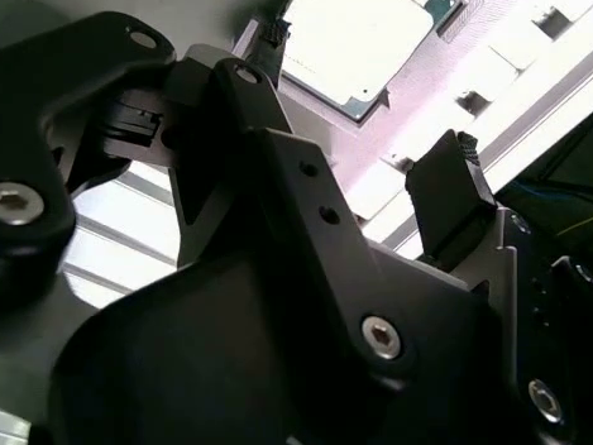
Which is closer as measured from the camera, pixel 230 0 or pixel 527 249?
pixel 527 249

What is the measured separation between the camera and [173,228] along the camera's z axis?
25.0 cm

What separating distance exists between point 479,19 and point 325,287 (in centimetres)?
13.9

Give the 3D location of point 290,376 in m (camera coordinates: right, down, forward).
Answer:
(-0.001, 0.021, 0.068)

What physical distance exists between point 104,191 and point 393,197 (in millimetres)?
135

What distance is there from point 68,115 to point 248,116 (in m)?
0.033

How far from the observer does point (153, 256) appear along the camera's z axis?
26.2 centimetres

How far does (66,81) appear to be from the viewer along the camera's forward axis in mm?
86

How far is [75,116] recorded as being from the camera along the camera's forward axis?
0.087 metres

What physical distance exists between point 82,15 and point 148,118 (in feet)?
0.316

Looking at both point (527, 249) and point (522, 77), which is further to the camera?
point (522, 77)

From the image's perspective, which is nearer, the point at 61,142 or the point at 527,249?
the point at 61,142

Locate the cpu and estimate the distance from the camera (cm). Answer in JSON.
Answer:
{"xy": [363, 20], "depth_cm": 16.4}

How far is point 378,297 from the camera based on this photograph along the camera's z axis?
0.246 feet

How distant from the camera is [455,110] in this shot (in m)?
0.203

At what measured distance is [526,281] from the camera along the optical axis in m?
0.099

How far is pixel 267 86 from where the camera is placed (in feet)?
0.375

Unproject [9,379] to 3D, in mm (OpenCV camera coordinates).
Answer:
(-34, 19, 61)
